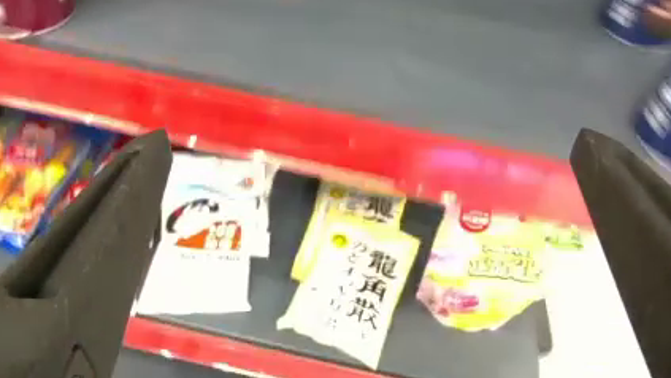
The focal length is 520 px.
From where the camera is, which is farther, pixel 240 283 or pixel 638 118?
pixel 240 283

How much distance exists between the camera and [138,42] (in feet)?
1.112

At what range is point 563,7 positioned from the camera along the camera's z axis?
436 mm

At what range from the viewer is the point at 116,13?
14.06 inches

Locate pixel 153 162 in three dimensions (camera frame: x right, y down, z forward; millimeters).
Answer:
(-40, -6, 117)

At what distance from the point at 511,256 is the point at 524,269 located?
0.082ft

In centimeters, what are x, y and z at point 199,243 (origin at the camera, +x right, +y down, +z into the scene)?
(-17.8, 7.2, 69.1)

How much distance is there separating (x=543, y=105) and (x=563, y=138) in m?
0.032

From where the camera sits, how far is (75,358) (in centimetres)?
8.2

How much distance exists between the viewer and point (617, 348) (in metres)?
1.379

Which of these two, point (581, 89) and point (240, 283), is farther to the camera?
point (240, 283)

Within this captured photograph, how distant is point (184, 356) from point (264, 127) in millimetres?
452

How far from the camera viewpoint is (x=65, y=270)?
8.6 centimetres

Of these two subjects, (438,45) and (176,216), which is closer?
(438,45)

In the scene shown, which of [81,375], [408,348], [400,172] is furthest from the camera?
[408,348]

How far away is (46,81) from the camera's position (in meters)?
0.330

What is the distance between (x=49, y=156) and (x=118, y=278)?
2.497ft

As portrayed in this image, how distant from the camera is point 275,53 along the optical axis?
0.349 m

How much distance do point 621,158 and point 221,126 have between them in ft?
0.832

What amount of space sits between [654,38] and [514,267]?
29.7cm

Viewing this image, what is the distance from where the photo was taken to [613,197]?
10.9cm

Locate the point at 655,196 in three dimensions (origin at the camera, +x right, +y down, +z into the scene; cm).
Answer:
(6.3, 0.1, 10.3)

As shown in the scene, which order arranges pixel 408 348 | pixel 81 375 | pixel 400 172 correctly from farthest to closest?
1. pixel 408 348
2. pixel 400 172
3. pixel 81 375
